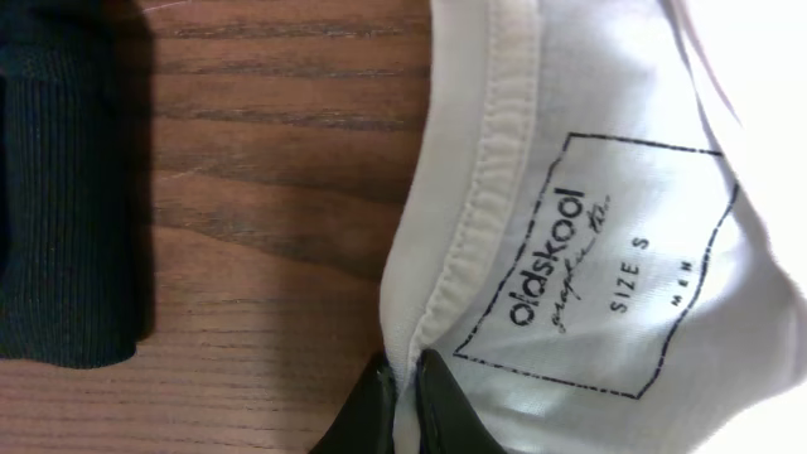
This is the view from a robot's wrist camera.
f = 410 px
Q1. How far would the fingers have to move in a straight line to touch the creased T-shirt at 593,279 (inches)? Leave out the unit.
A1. 1.9

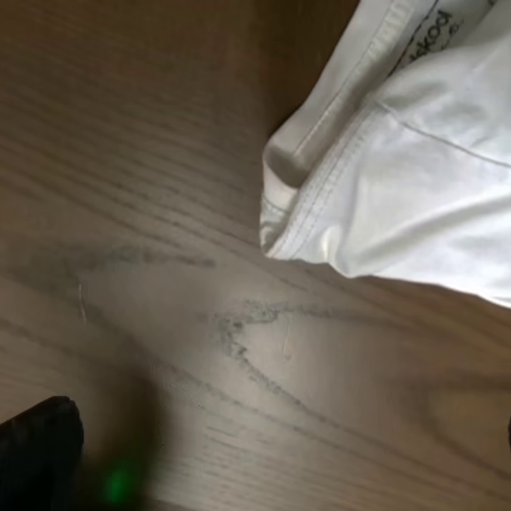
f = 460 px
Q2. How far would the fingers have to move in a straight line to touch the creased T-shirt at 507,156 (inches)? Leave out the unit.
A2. 5.8

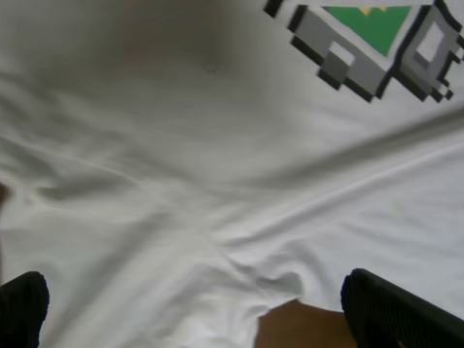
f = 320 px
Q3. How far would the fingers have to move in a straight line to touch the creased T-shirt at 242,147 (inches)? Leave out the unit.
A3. 4.5

